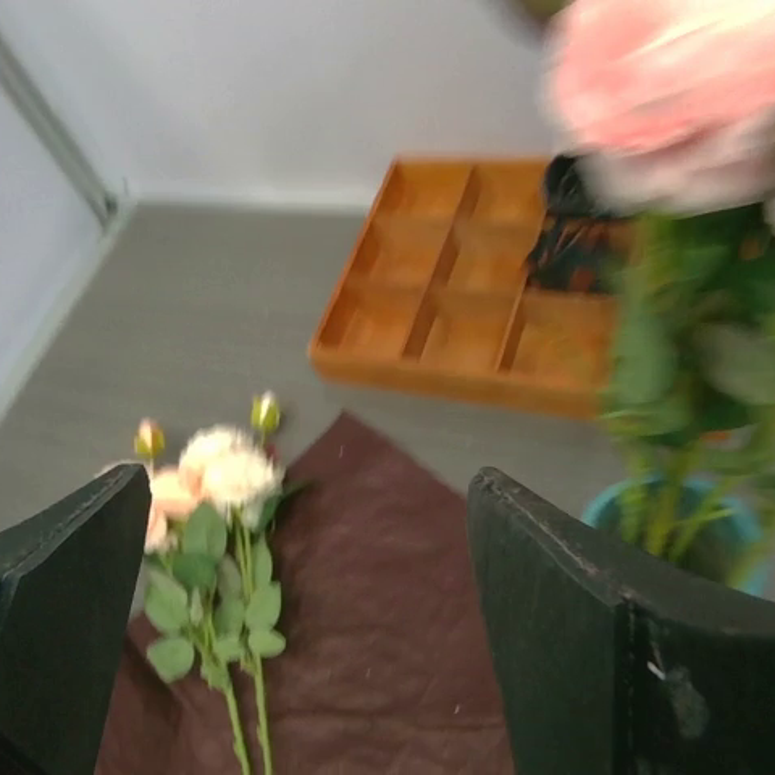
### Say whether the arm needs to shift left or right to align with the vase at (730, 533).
right

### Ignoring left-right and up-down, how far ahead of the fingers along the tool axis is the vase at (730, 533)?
approx. 6.0 cm

